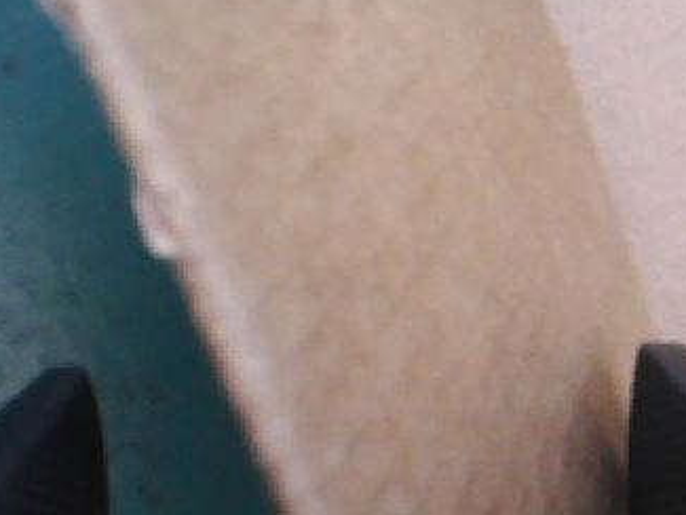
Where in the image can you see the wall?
[321,127]

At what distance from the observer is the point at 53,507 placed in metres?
0.103

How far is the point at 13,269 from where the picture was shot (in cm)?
17.5

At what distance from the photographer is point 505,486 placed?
9.9 cm

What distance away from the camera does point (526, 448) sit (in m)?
0.105

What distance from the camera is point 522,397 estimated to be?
10.7 cm

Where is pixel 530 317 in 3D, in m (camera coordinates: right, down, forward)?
(0.020, 0.006, 0.114)

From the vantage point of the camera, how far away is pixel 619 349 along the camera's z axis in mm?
144

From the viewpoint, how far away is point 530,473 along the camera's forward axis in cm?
10.5

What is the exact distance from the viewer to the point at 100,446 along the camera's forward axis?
0.388 ft

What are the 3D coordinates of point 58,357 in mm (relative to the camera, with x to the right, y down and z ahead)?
(-48, 17, 179)
